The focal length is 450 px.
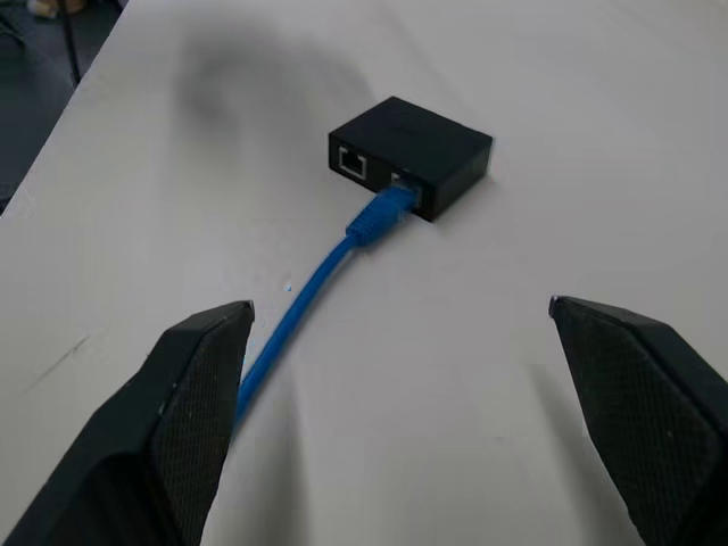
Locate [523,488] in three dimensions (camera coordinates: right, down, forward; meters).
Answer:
(0.043, 0.056, 0.116)

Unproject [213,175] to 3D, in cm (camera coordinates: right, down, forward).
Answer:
(-6.5, -4.3, 20.1)

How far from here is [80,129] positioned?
22.5 centimetres

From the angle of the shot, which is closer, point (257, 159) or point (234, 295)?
point (234, 295)

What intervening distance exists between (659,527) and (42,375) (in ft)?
0.51

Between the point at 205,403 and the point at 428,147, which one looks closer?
the point at 205,403

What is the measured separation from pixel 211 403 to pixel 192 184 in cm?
14.2

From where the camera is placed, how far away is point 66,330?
145mm

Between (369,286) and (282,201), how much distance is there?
0.191 ft

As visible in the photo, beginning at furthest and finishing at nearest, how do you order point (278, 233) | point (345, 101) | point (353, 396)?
point (345, 101), point (278, 233), point (353, 396)

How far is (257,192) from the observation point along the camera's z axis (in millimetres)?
193

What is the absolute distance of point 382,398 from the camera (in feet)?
0.43

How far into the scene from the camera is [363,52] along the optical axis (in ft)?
0.94

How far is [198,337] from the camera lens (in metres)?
0.08

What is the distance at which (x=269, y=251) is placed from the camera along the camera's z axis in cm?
17.0

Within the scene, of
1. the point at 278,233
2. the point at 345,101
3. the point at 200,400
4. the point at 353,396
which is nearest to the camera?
the point at 200,400

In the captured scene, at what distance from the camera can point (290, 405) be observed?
13.0cm

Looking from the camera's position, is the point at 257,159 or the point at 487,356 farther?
the point at 257,159

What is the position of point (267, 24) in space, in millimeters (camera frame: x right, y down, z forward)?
(-64, -176, 316)

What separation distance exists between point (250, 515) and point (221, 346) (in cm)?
5.5

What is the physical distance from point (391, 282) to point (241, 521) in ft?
0.29

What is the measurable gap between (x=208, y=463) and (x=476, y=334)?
96 mm

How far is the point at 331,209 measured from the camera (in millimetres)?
187
